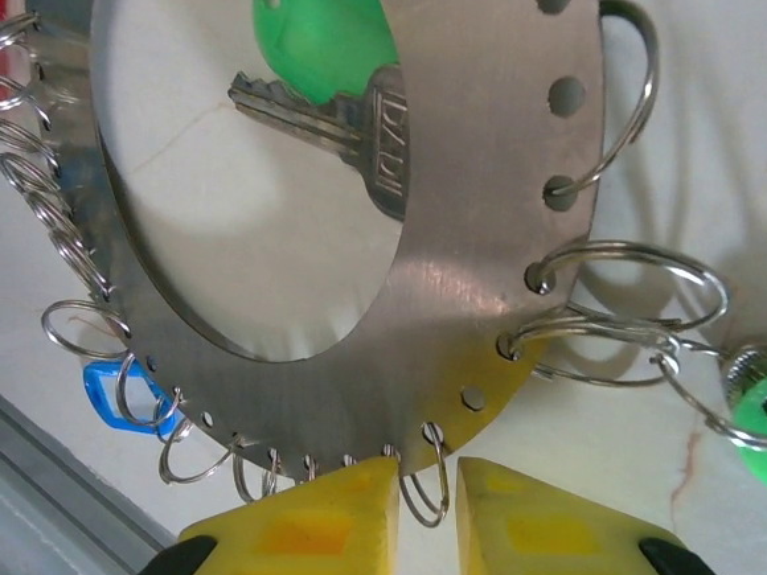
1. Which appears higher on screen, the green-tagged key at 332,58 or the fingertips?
the green-tagged key at 332,58
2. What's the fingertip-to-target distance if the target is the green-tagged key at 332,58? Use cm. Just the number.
7.5
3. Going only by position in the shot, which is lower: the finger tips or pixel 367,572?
pixel 367,572
